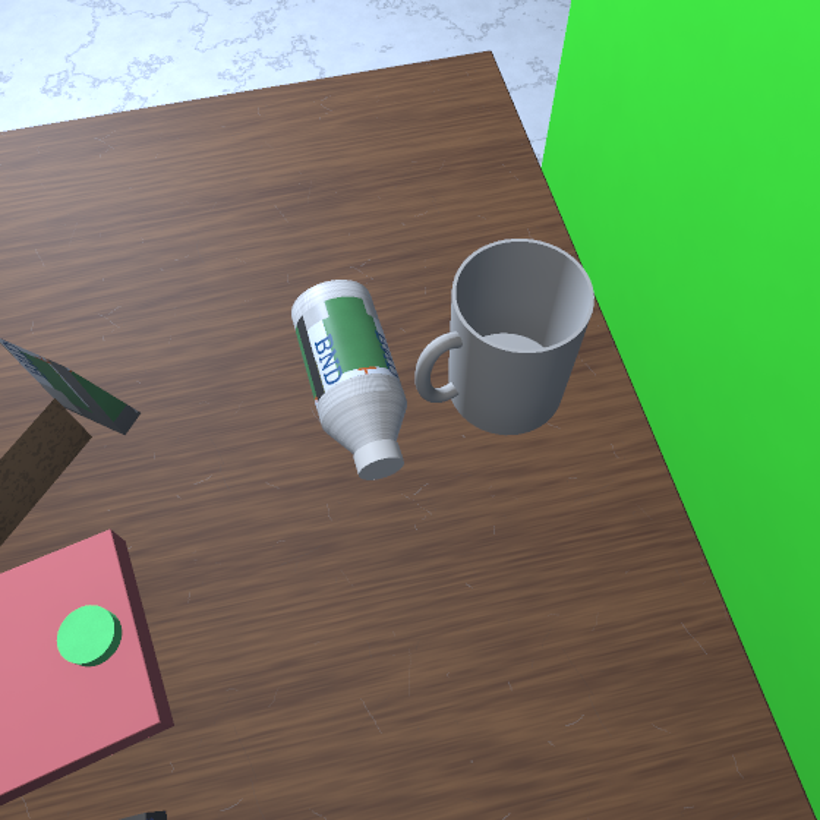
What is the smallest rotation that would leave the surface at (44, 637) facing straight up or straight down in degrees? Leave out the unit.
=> 0
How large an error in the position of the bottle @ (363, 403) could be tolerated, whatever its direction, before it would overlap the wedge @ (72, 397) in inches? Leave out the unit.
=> 4.9
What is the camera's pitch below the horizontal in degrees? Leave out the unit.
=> 62
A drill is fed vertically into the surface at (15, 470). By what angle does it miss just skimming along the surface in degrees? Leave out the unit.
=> 0
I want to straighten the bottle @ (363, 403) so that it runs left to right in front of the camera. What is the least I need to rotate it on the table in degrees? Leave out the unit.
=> 73
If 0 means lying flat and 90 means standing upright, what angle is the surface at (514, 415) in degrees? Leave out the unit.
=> 90
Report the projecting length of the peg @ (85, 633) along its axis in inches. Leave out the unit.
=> 0.5
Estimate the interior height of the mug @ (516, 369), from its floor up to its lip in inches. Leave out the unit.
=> 3.9
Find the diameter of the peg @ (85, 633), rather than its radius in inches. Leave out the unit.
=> 1.3
